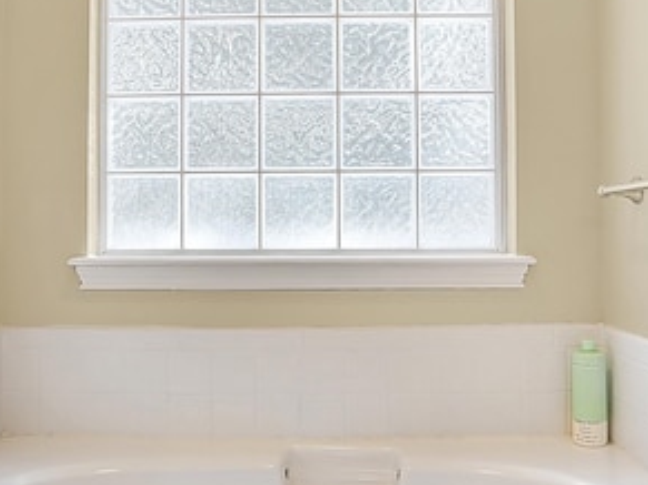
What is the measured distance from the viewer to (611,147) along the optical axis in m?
1.75

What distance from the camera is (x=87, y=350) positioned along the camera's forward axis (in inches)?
70.8

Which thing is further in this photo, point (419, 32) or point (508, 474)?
point (419, 32)

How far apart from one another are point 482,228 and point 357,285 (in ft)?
1.22

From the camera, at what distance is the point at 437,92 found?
1917mm

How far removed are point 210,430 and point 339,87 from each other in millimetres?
921

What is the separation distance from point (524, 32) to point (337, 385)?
976 mm

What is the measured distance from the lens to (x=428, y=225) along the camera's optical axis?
1913 millimetres

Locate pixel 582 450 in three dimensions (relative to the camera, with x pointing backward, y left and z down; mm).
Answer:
(-1716, -586, 473)

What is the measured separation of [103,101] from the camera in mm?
1895

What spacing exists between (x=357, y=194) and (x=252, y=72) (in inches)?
16.5

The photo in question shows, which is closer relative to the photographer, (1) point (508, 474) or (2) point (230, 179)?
(1) point (508, 474)

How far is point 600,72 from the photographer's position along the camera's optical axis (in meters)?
1.81

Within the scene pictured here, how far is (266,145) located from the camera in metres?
1.92

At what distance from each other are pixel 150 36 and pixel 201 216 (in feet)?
1.61

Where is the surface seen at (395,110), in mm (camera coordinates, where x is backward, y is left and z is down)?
(-1927, -184, -345)

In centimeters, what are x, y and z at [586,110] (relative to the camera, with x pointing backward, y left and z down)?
(-182, -64, -32)

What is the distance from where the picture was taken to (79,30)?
1.81 metres

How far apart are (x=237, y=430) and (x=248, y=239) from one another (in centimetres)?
48

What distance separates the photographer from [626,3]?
1.65m
